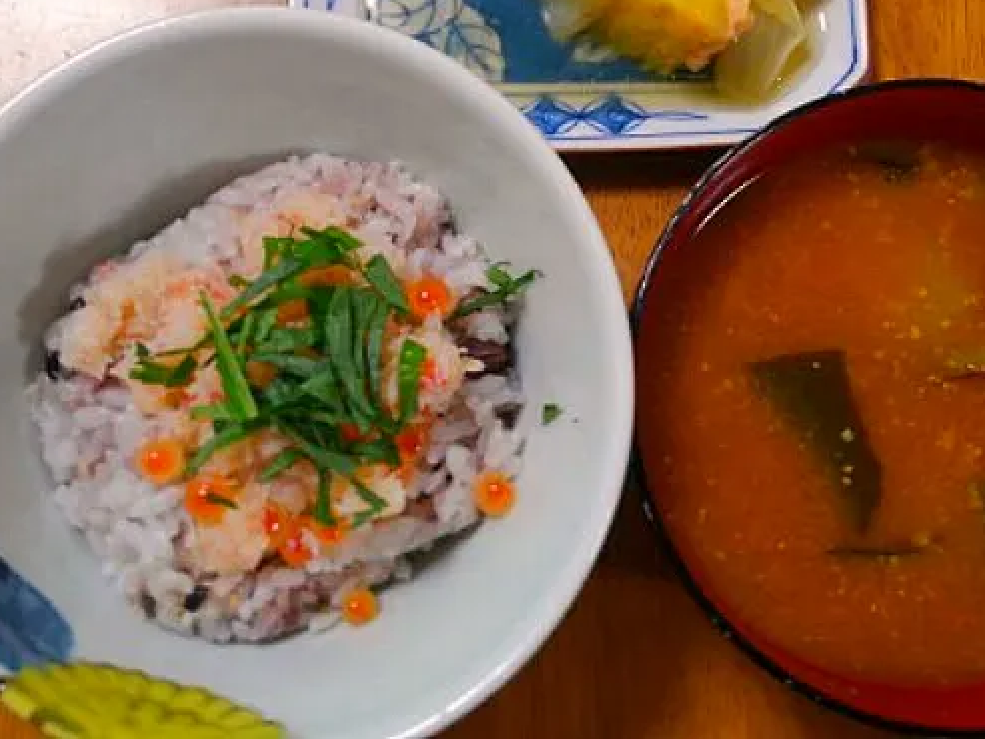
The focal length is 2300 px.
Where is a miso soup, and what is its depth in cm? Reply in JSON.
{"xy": [907, 415], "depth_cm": 41.3}
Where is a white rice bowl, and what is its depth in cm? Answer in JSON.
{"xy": [125, 195], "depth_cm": 39.8}
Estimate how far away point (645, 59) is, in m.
0.46
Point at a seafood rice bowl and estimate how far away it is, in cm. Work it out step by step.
Pixel: (283, 399)
Edges: (95, 551), (479, 247)
Span in the image = √((479 - 95)² + (551 - 247)²) = 490 px
True span ≈ 8.2 cm
Depth = focal length · true span / span in the image = 2300 · 8.2 / 490 = 38.5 cm
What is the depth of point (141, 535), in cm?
38.2
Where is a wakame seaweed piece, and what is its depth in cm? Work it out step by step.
Pixel: (827, 423)
Edges: (791, 355), (873, 511)
Span in the image = √((873 - 791)² + (511 - 355)²) = 176 px
True span ≈ 3.2 cm
Depth = focal length · true span / span in the image = 2300 · 3.2 / 176 = 41.8 cm
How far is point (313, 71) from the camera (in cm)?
38.7
